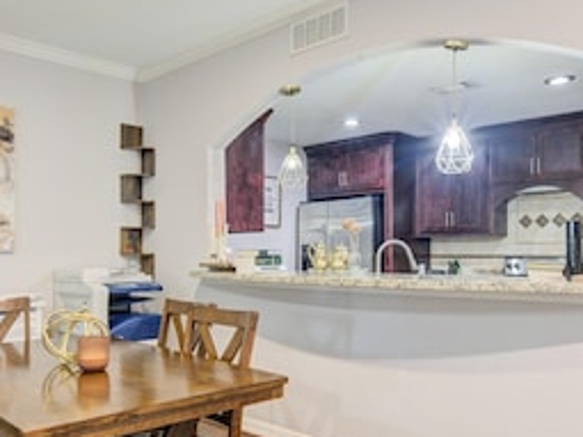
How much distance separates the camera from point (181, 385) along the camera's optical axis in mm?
2030

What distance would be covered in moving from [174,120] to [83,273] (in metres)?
1.31

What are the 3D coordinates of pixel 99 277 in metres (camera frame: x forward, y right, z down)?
(4.08, -1.34, 0.42)

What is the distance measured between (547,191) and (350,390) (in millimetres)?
3414

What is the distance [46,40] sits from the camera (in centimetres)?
414

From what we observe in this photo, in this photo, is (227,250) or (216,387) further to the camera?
(227,250)

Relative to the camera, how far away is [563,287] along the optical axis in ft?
8.01

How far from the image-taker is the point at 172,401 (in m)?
1.82

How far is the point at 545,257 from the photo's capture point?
5.79 m

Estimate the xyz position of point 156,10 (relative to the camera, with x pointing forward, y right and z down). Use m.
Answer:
(3.65, -0.83, -1.25)

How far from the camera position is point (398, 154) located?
6.65m

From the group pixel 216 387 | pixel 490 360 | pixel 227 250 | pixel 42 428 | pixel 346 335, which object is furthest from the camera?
pixel 227 250

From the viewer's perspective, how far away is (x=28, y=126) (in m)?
4.19

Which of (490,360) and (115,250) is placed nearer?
(490,360)

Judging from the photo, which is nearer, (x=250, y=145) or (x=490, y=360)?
(x=490, y=360)

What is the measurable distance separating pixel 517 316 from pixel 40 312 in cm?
297

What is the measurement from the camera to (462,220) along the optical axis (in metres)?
6.19

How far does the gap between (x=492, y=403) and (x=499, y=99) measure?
3058mm

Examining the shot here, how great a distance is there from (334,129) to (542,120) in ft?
6.58

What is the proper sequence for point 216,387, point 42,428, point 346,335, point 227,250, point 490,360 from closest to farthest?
point 42,428
point 216,387
point 490,360
point 346,335
point 227,250

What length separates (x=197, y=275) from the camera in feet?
13.8

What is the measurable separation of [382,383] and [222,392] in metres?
1.48

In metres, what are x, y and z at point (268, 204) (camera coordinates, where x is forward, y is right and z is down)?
(7.03, -0.29, -0.15)
